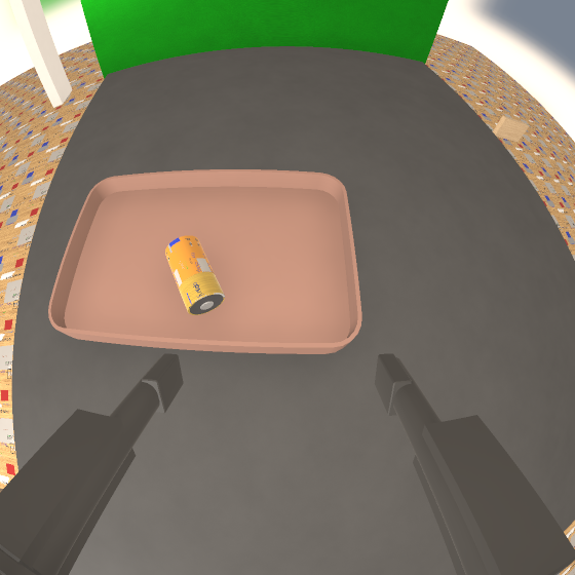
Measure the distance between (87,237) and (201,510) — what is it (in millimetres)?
292

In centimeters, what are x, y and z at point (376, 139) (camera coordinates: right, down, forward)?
(12.6, -21.1, 36.1)

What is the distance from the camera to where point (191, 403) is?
8.36 inches

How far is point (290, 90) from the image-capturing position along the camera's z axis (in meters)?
0.403

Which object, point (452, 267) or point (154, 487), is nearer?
point (154, 487)

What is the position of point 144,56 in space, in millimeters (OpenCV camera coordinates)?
(-318, -512, 443)

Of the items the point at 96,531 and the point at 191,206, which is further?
the point at 191,206

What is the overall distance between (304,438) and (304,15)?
0.746 m

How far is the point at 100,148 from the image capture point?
1.082ft

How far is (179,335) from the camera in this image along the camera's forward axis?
9.11 inches

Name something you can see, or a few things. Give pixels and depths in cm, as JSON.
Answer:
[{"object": "tray", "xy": [247, 244], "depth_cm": 27.1}, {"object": "battery", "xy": [194, 275], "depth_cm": 21.8}]

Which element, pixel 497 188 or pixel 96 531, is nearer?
pixel 96 531

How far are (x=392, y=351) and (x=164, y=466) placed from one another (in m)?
0.218

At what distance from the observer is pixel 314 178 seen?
0.949 feet

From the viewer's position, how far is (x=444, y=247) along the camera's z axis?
0.291 m

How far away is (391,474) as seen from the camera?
0.643ft

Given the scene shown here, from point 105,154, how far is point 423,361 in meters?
0.468

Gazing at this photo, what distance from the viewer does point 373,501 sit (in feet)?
0.611
